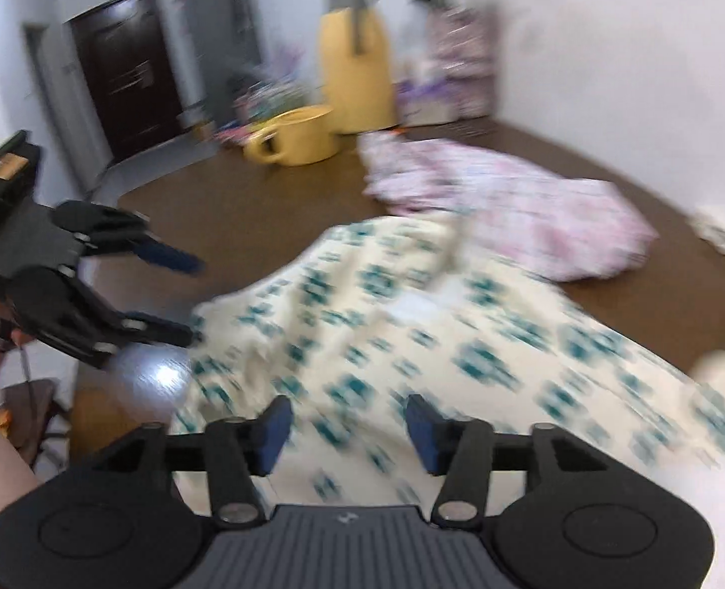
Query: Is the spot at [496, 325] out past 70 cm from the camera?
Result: No
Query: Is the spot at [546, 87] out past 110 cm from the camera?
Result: No
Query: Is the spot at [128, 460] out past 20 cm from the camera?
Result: No
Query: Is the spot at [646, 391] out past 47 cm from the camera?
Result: No
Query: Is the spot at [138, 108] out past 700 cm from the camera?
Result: No
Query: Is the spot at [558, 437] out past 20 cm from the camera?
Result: No
